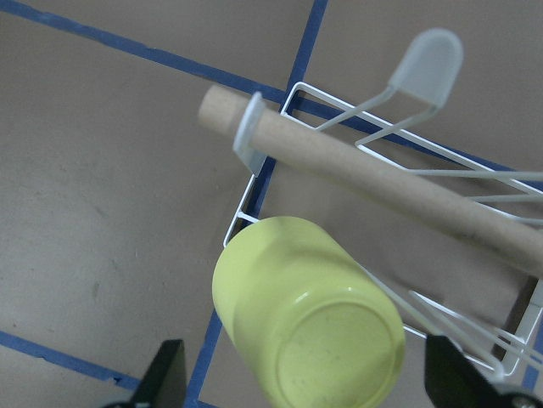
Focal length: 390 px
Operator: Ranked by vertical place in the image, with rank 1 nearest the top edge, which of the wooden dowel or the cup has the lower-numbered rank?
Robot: The wooden dowel.
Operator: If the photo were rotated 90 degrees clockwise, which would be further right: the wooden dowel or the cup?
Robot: The wooden dowel.
